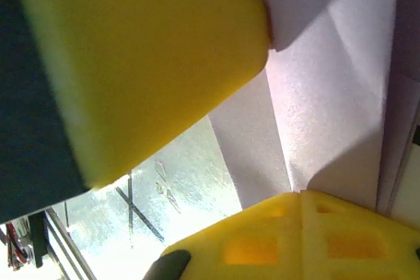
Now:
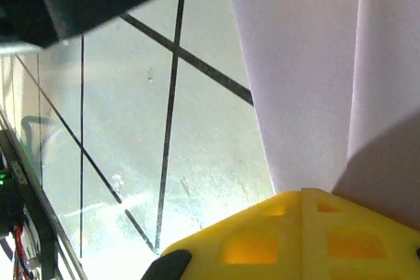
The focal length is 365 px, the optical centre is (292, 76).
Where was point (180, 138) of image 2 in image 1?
hidden
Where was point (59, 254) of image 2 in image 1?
[49, 230]
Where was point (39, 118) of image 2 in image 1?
hidden
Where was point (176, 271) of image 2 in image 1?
on the gripper
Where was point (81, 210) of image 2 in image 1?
hidden
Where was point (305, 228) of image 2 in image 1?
on the gripper
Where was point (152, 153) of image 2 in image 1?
hidden
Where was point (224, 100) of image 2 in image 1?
hidden
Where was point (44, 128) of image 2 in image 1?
hidden
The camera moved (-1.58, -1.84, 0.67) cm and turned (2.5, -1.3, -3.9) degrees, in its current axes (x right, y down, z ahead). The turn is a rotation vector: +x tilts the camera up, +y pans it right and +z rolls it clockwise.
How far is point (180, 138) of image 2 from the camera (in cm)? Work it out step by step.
Match in image 1: hidden, so can't triangulate
Depth ≈ 14.0 cm
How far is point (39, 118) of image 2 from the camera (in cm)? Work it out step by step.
Match in image 1: hidden, so can't triangulate
Depth ≈ 30.1 cm
